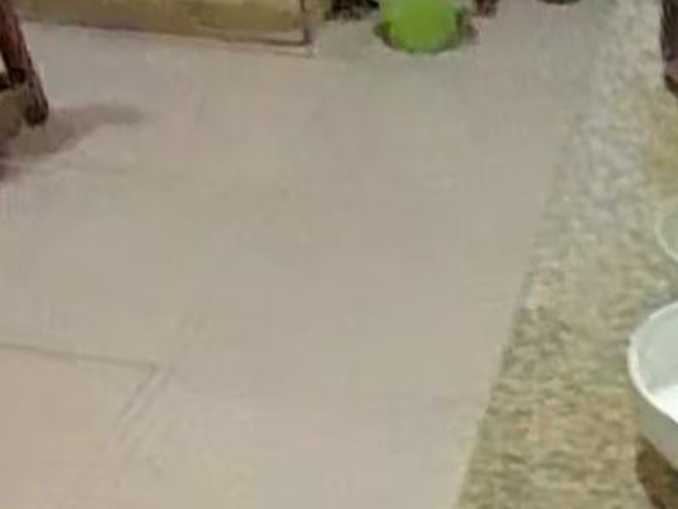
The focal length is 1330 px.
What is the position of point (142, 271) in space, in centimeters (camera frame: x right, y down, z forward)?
(-41.6, 3.8, 295.1)

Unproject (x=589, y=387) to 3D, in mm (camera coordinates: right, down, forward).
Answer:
(169, 90, 887)

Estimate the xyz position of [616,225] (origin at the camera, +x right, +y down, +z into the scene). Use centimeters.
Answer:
(22.3, -2.4, 105.3)

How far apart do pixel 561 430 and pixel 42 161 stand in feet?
7.20

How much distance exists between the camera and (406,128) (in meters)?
2.22

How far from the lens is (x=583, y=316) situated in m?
0.95

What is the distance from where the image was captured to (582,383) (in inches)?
35.09

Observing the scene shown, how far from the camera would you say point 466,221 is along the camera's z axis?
7.258 feet

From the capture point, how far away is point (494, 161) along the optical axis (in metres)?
2.02

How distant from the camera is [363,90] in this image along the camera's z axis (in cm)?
255.8

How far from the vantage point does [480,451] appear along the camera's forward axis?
2.803 ft

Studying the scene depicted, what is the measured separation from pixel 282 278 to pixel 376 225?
467 mm

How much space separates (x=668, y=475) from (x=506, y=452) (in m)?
0.11

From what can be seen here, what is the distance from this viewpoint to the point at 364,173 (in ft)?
8.20

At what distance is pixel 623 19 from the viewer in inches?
52.49
